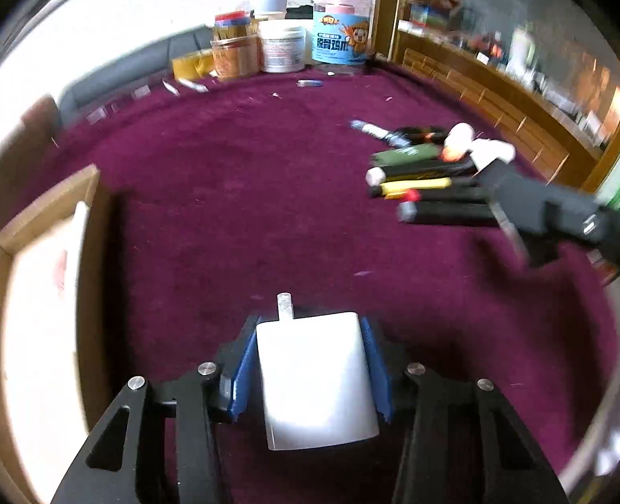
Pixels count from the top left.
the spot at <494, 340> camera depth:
12.0cm.
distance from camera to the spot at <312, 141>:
21.7cm.
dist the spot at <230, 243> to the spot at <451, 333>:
14.8cm.
